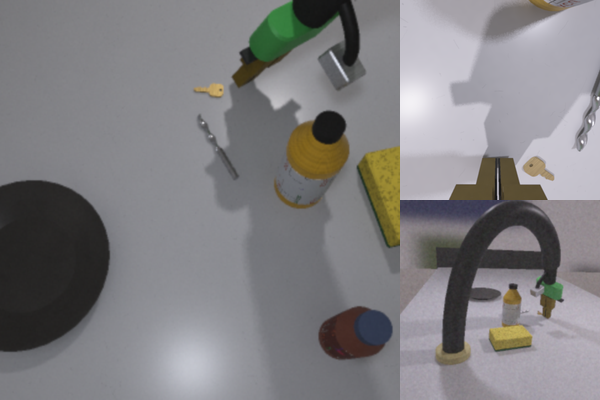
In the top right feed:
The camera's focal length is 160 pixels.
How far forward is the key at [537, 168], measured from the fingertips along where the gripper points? 13 mm more.
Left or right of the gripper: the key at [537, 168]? My answer: right.
